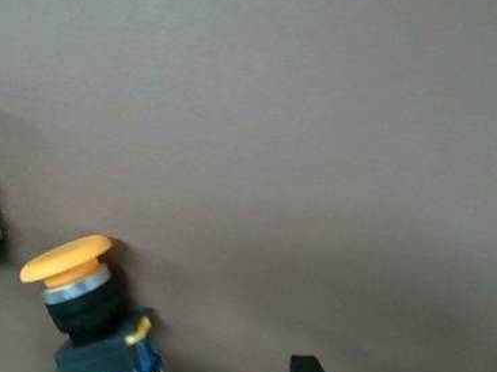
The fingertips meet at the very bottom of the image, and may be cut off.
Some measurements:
measured fingertip distance to the yellow-capped button at column 88, row 325 ... 0.051 meters
